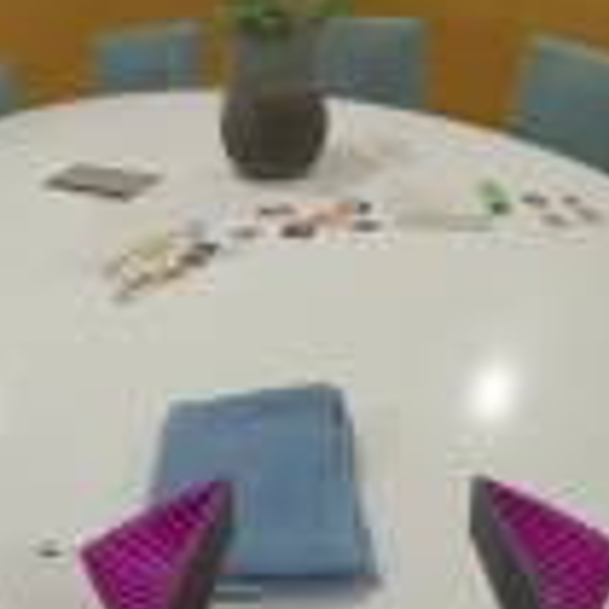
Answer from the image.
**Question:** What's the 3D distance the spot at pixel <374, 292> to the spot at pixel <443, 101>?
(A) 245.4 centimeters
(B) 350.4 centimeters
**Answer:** (A) 245.4 centimeters

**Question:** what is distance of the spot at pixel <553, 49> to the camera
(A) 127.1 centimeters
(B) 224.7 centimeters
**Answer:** (A) 127.1 centimeters

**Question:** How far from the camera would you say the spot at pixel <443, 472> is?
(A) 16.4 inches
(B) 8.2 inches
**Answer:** (A) 16.4 inches

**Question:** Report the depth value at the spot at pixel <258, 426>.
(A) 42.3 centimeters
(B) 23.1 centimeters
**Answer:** (A) 42.3 centimeters

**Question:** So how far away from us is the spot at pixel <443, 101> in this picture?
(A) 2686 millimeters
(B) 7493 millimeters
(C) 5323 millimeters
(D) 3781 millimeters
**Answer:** (A) 2686 millimeters

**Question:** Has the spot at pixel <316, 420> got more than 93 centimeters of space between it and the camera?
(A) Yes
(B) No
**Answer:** (B) No

